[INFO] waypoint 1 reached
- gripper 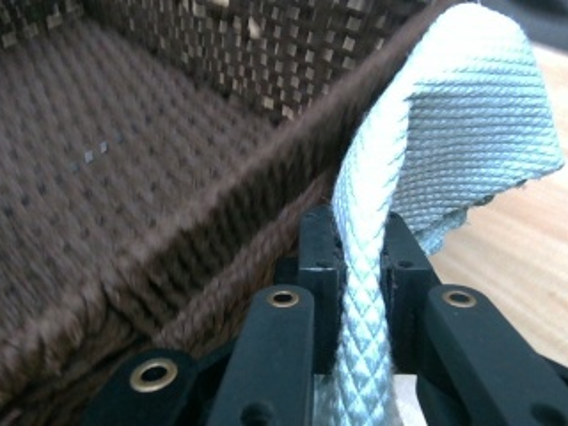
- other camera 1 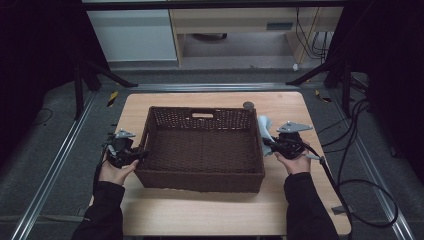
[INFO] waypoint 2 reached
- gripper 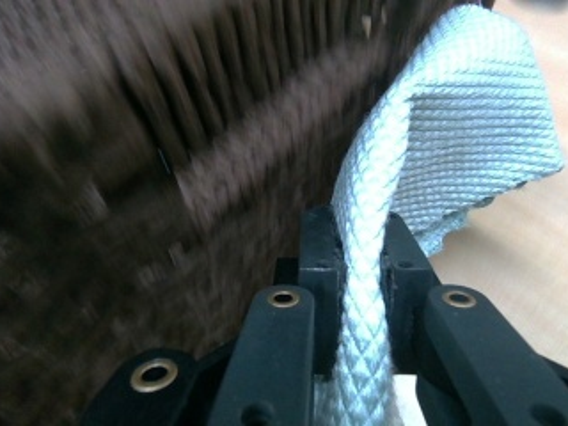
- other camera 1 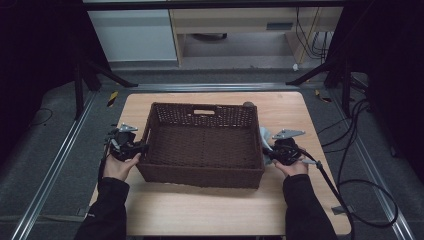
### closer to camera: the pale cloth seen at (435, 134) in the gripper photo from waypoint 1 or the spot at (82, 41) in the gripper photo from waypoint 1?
The pale cloth seen at (435, 134) in the gripper photo from waypoint 1 is closer.

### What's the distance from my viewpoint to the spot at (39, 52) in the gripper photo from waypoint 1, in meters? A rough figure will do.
The spot at (39, 52) in the gripper photo from waypoint 1 sits about 0.35 meters away.

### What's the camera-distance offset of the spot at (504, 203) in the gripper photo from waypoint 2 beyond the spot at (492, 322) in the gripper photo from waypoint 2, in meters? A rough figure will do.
Roughly 0.11 meters farther from the camera.

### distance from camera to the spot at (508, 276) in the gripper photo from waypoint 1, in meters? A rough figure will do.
About 0.20 meters from the camera.

